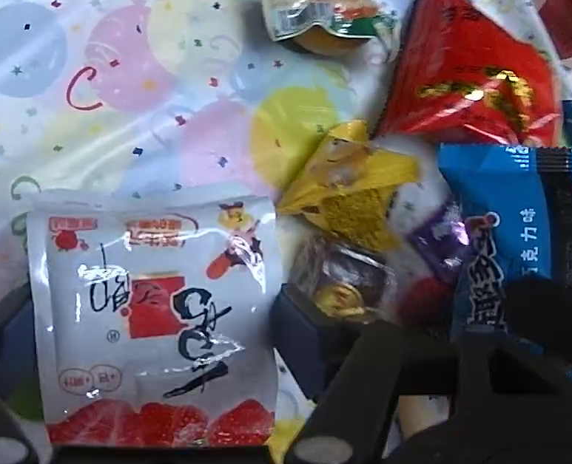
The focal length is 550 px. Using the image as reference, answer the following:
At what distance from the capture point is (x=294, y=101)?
23.9cm

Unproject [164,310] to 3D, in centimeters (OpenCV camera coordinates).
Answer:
(-3.1, 2.1, 13.9)

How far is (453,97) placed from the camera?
0.708 ft

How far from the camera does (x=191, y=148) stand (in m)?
0.218

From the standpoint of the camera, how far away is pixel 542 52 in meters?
0.294

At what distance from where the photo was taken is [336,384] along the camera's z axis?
0.085 m

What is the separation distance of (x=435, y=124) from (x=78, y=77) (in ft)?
0.482

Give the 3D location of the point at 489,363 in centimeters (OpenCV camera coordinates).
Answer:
(3.8, 2.4, 9.5)

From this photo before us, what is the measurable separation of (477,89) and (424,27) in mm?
53

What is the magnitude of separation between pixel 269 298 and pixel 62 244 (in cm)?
5.6

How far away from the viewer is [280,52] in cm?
24.3

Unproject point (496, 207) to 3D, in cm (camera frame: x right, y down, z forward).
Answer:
(7.1, -0.6, 17.5)

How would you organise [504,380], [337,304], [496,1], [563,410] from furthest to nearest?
[496,1]
[337,304]
[504,380]
[563,410]

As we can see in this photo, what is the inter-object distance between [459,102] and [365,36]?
0.157 ft

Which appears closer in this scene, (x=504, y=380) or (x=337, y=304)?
(x=504, y=380)

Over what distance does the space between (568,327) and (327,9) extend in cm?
15.2

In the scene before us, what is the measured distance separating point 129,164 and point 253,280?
0.089m

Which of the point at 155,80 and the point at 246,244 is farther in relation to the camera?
the point at 155,80

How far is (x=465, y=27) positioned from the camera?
23.6 centimetres

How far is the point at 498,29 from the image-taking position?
23.3 cm

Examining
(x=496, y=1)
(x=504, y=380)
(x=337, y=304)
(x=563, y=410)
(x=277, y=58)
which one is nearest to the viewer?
(x=563, y=410)

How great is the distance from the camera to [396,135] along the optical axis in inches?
8.78

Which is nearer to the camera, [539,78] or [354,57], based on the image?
[539,78]
